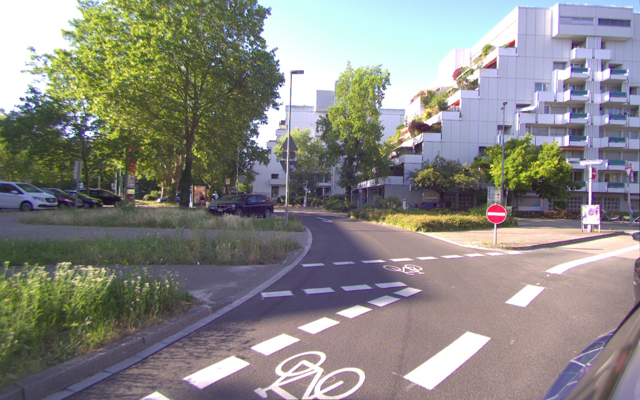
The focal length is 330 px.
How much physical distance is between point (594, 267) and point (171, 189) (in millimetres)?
45519

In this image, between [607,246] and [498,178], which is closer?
[607,246]

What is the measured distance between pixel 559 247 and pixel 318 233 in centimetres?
795

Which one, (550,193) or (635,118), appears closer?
(550,193)

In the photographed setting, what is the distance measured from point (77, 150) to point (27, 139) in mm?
3496

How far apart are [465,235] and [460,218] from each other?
3.47 metres

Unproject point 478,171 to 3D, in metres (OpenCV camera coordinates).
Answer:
(17.79, -2.60, 36.22)

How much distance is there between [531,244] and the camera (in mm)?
9953

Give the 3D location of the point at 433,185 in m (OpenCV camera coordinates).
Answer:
(13.27, -1.12, 37.33)

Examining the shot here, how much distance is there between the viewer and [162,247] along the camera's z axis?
785 centimetres

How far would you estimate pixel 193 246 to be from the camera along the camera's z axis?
753 centimetres

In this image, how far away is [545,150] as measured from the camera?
108 feet

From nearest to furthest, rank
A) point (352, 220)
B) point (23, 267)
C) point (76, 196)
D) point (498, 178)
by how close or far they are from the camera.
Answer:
1. point (23, 267)
2. point (352, 220)
3. point (76, 196)
4. point (498, 178)

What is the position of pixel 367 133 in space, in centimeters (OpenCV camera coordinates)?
(594, -687, 3761)

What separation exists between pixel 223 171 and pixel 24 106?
3647cm

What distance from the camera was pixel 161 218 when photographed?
47.2ft

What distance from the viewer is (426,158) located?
42.2m

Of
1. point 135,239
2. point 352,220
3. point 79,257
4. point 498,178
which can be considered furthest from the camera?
point 498,178

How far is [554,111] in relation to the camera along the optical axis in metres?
41.8

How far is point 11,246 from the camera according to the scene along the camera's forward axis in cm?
664

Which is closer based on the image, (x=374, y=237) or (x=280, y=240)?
(x=280, y=240)

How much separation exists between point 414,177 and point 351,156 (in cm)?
828

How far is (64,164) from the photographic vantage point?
2906 centimetres
